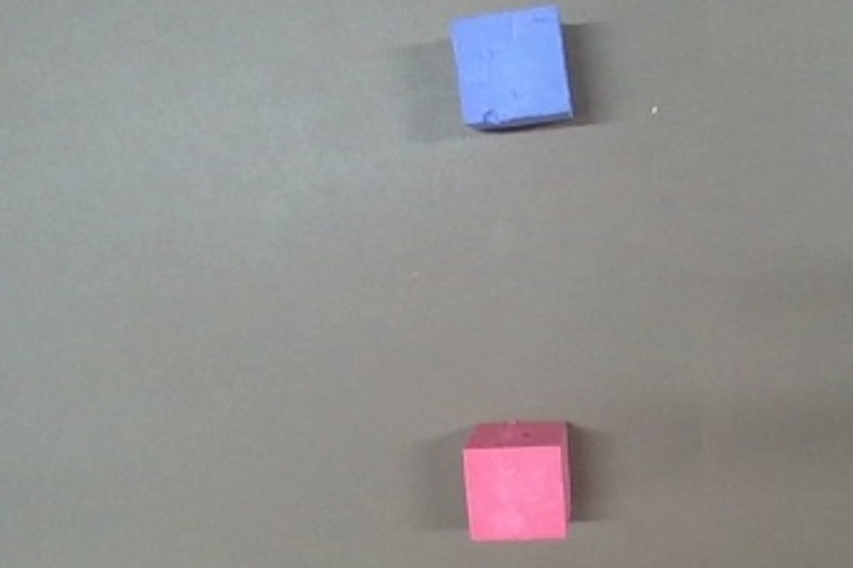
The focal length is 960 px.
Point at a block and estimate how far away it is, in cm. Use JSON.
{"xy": [514, 462], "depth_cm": 58.2}
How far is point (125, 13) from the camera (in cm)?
59.9
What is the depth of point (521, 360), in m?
0.629
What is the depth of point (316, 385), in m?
0.637
